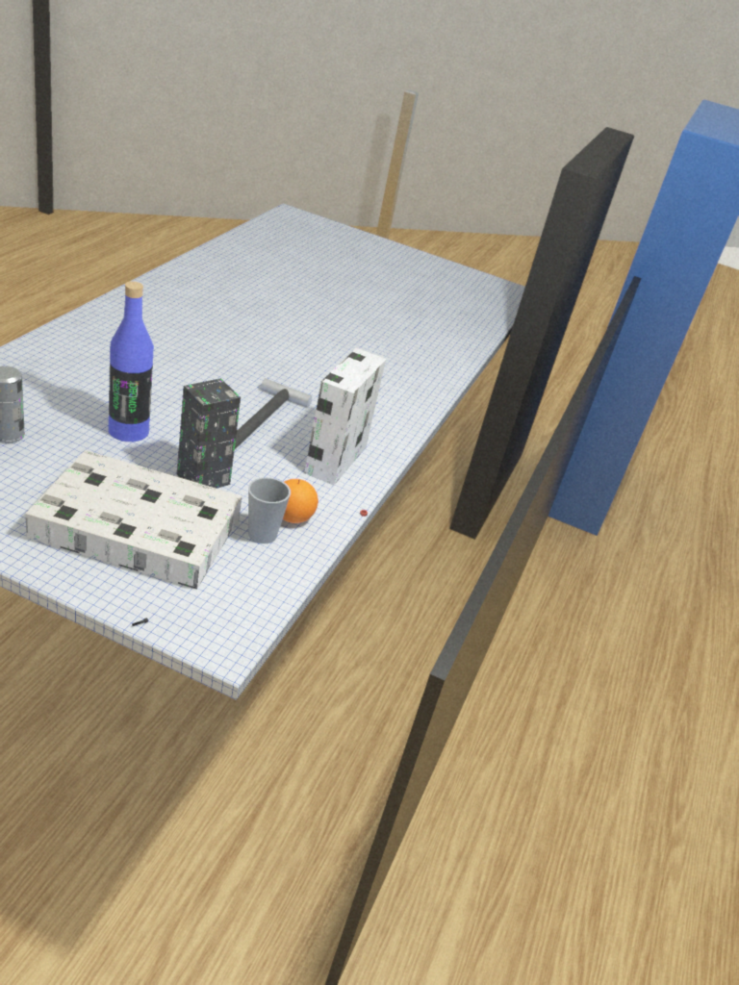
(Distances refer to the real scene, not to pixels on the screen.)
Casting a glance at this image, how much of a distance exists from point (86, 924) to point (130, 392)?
0.946 m

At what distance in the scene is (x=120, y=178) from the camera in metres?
4.064

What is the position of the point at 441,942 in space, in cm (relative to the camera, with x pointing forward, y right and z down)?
(167.2, 13.4, 84.1)

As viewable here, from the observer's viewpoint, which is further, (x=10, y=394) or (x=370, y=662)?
(x=370, y=662)

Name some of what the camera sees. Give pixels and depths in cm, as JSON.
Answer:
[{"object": "bottle", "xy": [131, 371], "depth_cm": 159.1}, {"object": "cup", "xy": [266, 512], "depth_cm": 146.9}]

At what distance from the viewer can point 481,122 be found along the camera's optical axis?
4488 millimetres

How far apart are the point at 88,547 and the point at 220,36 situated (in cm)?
318.8

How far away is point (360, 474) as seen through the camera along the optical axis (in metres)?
1.739

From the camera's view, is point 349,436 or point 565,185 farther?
point 565,185

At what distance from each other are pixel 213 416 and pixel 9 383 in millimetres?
360

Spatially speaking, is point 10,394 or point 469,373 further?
point 469,373

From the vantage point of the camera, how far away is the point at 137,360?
158.1 centimetres

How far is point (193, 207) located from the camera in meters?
4.259

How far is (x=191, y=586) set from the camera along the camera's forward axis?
140.2cm

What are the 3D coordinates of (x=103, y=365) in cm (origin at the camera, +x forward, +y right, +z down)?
(188.1, -56.0, -26.8)

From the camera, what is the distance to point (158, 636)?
1.312 metres

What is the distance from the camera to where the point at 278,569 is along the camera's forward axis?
58.12 inches

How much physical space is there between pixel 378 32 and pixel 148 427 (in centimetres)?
309.7
